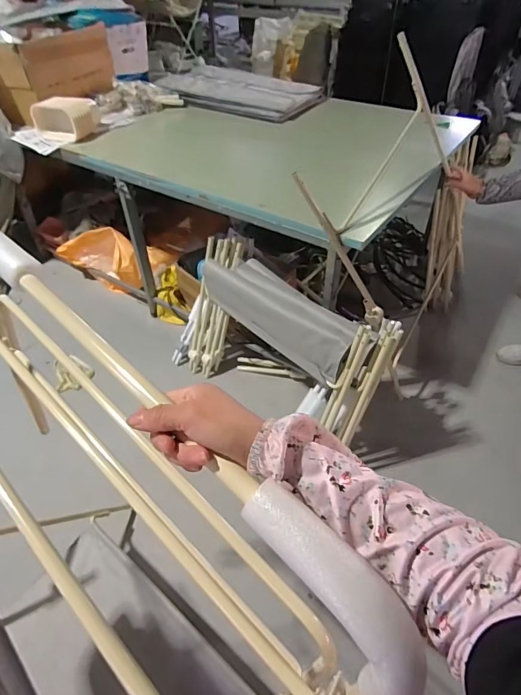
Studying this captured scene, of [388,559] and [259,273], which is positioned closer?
[388,559]

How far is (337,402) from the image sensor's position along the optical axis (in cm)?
123.5

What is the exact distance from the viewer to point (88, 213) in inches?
86.47

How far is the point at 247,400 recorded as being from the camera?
66.74 inches

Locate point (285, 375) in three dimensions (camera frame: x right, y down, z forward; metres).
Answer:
(0.106, 0.119, 1.716)

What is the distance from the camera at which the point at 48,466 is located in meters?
1.478

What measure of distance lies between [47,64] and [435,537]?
6.767ft

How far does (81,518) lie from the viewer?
1172 millimetres

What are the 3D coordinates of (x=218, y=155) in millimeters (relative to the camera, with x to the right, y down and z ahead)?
(-207, -940, 2010)

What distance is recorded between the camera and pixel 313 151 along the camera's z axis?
1812 mm

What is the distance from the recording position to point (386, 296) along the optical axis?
2019mm

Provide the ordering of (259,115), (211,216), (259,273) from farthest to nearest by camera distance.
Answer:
(211,216) → (259,115) → (259,273)

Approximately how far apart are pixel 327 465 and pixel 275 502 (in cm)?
4.6

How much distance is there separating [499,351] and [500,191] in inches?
27.61

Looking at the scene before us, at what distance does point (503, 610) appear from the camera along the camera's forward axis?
0.787 feet

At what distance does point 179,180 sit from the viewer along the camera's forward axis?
206.1 cm

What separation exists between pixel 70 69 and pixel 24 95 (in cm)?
22.7

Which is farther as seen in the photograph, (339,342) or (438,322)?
(438,322)

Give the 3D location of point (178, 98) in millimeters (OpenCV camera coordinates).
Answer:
(-368, -1120, 1848)

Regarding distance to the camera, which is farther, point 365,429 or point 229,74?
point 229,74

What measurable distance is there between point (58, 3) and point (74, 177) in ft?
2.765

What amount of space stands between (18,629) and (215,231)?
165.1 cm

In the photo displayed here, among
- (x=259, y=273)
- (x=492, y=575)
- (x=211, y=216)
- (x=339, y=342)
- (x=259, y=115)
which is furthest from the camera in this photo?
(x=211, y=216)
